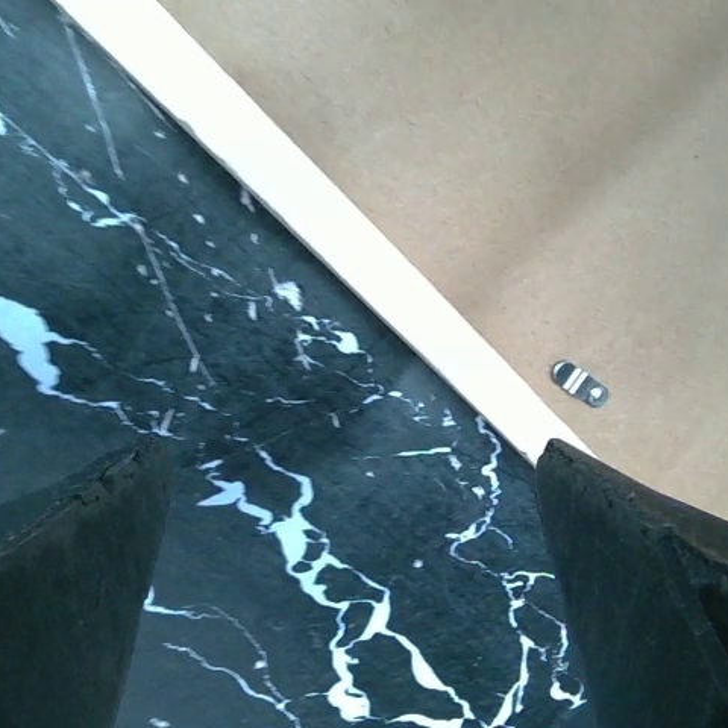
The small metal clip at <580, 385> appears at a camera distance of 0.20 m.
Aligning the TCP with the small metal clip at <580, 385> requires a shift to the right.
